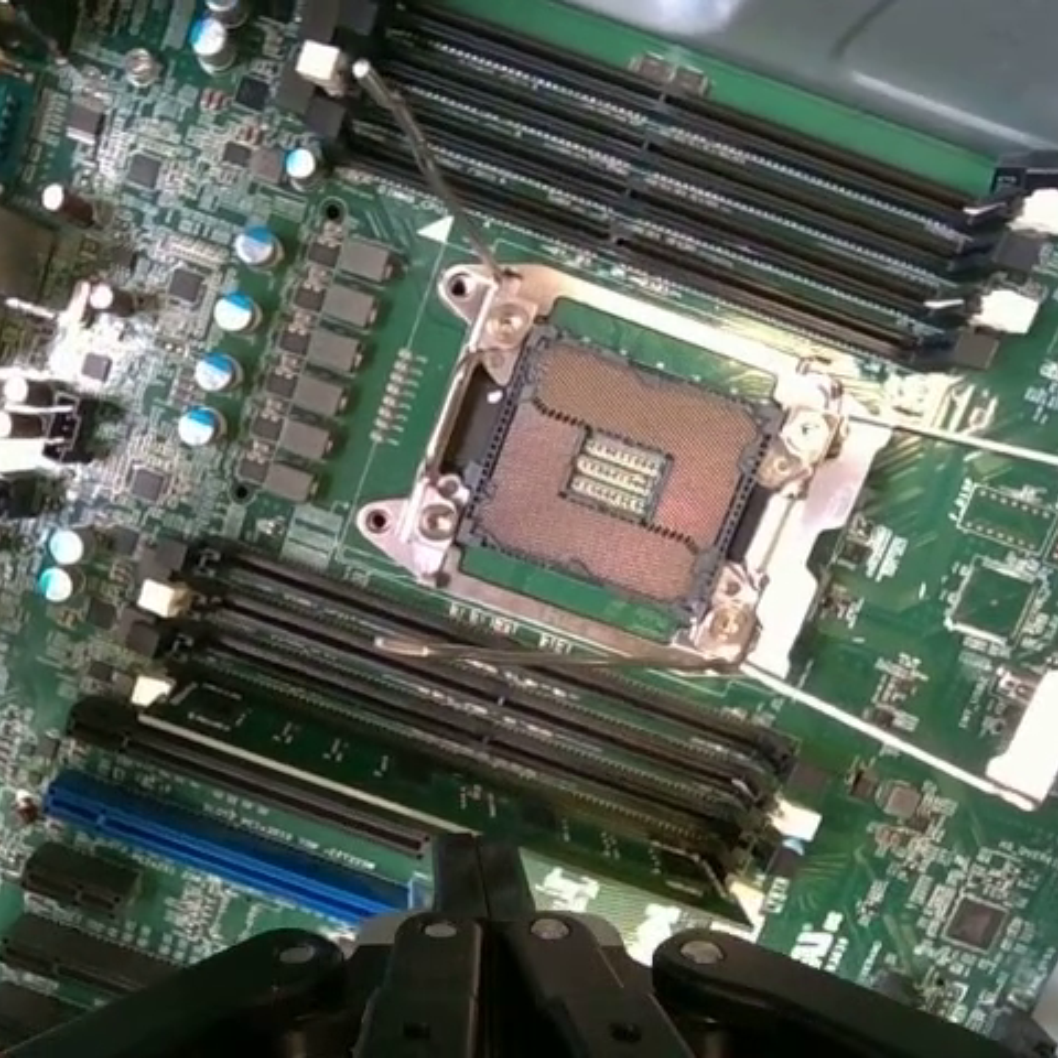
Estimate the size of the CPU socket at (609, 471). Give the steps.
Actual size ≈ 8.5 cm
Edge pixels: (443, 413), (813, 543)
Apparent size = √((813 − 443)² + (543 − 413)²) = 392 px
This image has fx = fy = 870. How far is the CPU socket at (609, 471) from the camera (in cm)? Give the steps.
Distance from the camera = focal length × actual size ÷ apparent size = 870 × 8.5 ÷ 392 = 18.9 cm
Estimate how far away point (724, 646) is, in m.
0.20
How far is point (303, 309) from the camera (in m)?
0.20
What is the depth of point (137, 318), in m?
0.20
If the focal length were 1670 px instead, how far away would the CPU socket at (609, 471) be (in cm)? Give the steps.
Distance from the camera = focal length × actual size ÷ apparent size = 1670 × 8.5 ÷ 392 = 36.2 cm
